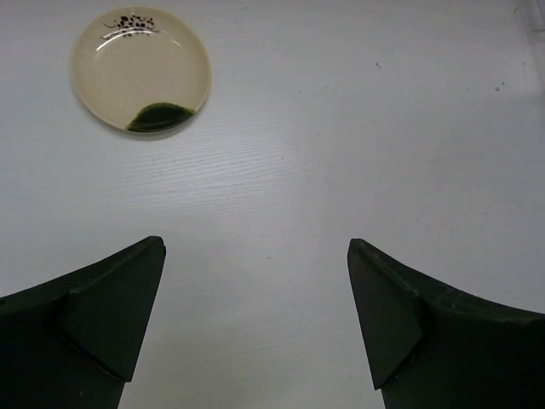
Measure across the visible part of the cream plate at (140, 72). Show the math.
Physical size ~ 15.0 cm
Edge pixels: (71, 69), (209, 69)
Apparent size = 209 - 71 = 138 px
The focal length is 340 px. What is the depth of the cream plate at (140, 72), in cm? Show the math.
Depth = focal length * physical size / apparent size = 340 * 15.0 / 138 = 37.0 cm
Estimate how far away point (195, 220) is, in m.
0.385
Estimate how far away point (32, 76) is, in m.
0.361
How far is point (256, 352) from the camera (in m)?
0.386
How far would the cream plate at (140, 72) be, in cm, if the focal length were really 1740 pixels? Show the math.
Depth = focal length * physical size / apparent size = 1740 * 15.0 / 138 = 189.1 cm
